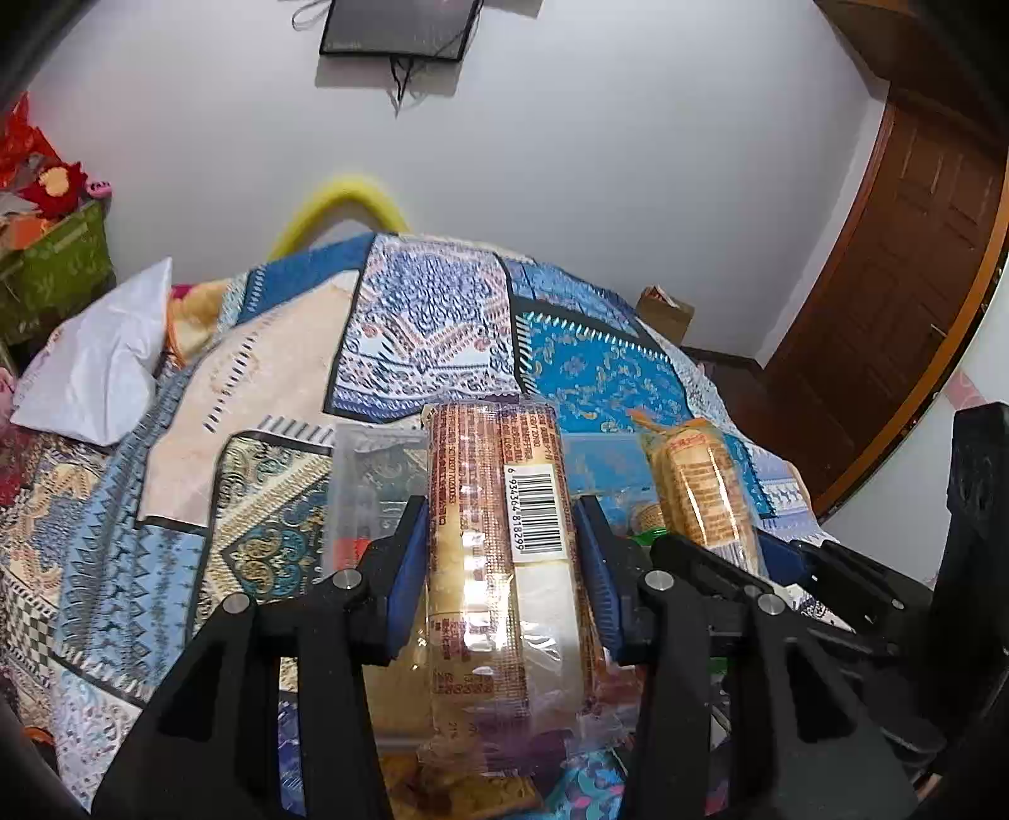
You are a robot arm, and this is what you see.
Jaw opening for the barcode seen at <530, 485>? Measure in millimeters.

Looks like 15 millimeters.

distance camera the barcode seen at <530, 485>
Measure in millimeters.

It's roughly 112 millimeters from the lens.

